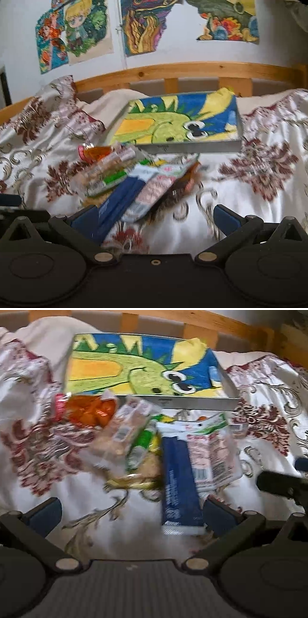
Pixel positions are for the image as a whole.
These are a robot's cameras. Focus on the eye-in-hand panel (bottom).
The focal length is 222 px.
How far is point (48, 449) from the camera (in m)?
0.276
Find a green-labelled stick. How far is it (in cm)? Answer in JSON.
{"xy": [142, 445], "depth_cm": 27.6}
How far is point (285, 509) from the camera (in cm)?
23.4
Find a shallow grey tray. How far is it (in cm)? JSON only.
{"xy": [194, 404], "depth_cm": 39.8}
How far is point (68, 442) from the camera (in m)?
0.296
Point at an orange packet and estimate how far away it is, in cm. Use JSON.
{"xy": [91, 414], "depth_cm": 32.6}
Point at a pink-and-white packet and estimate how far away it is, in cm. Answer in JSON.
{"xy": [213, 454], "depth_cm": 28.7}
